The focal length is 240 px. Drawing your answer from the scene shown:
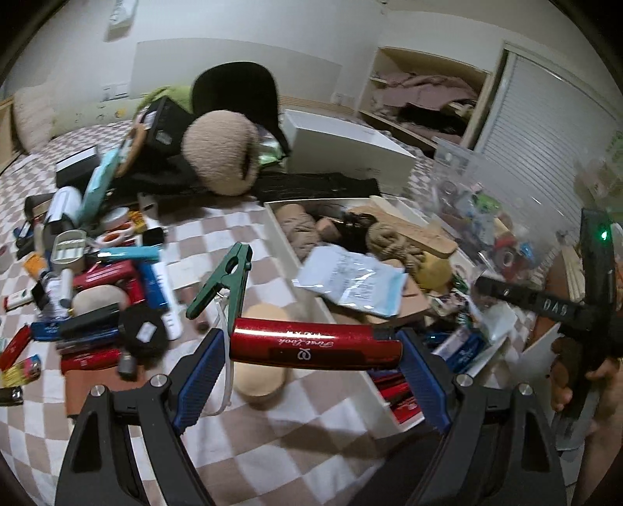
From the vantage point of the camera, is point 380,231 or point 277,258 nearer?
point 380,231

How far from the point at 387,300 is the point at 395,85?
145.9 centimetres

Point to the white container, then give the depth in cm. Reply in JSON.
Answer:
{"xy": [286, 238], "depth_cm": 28.0}

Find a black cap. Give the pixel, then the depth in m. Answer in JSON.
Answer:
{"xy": [238, 93], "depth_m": 0.334}

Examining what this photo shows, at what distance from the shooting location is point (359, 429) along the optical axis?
17.2 cm

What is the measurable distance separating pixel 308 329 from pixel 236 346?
1.39 inches

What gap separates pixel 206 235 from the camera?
307 millimetres

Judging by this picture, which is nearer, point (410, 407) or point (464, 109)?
point (410, 407)

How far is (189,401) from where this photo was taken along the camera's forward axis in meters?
0.067

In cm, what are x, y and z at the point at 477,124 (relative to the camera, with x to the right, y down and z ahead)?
(78.4, -66.2, 75.4)

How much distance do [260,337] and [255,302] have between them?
5.60 inches

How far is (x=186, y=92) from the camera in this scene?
341 millimetres

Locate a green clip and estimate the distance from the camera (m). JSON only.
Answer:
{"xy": [224, 278], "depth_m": 0.122}

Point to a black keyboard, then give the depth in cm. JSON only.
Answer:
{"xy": [315, 185], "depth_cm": 44.2}

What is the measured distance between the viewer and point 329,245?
0.833 feet

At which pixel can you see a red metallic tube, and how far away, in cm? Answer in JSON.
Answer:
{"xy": [315, 345], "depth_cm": 10.5}

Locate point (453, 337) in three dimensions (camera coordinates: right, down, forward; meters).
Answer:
(0.156, 0.075, 0.217)

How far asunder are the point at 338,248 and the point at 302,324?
0.480 feet

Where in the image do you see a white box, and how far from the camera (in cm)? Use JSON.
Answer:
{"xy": [347, 150], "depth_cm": 46.6}

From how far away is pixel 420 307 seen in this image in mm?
202

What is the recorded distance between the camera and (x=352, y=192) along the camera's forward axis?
1.505ft

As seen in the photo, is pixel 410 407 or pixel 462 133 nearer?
pixel 410 407

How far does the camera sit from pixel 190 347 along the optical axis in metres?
0.189
